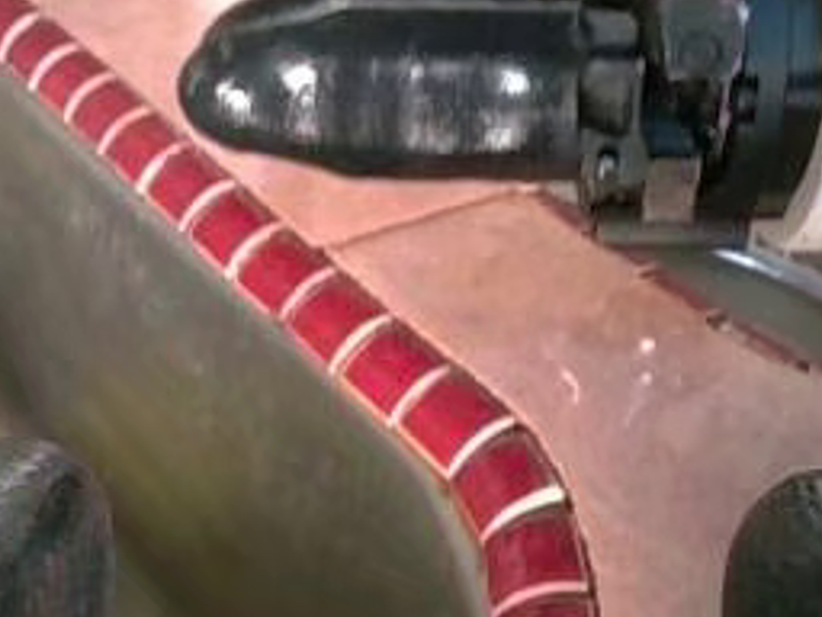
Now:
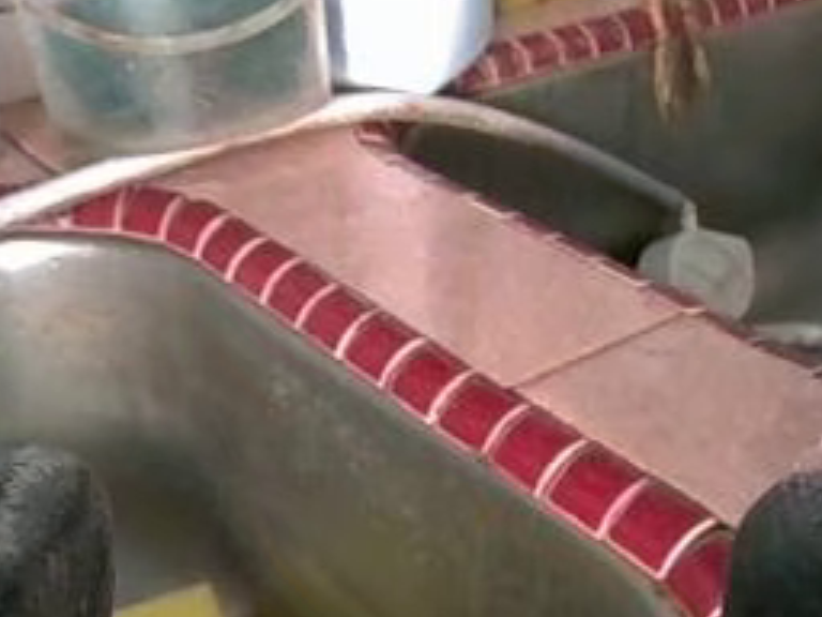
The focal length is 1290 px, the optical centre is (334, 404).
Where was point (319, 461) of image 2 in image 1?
[111, 301]
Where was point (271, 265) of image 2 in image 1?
[79, 77]
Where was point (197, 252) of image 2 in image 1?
[1, 52]
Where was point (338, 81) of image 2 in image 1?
out of view
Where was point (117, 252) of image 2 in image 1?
out of view
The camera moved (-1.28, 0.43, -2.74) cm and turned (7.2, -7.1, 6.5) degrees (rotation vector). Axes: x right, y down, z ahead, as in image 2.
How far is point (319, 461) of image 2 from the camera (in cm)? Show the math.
Match in image 1: (111, 301)
Lens distortion: small
With the camera's turn undone = (111, 301) rotated by (-7.2, 7.1, -6.5) degrees = (272, 480)
Parallax in x = 272 - 319 = -47 px
Pixels from centre = 272 - 334 = -62 px
Depth = (focal length * move right - pixels from centre * move ahead) / parallax = (1290 * (-1.28) - (-62) * (-2.74)) / (-47) = (-1651.2 - 169.88) / (-47) = -1821.08 / (-47) = 38.7 cm
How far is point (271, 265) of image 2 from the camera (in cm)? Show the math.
Match in image 1: (79, 77)
Lens distortion: small
With the camera's turn undone = (79, 77) rotated by (-7.2, 7.1, -6.5) degrees = (221, 270)
Parallax in x = 221 - 271 = -50 px
Pixels from centre = 221 - 334 = -113 px
Depth = (focal length * move right - pixels from centre * move ahead) / parallax = (1290 * (-1.28) - (-113) * (-2.74)) / (-50) = (-1651.2 - 309.62) / (-50) = -1960.82 / (-50) = 39.2 cm
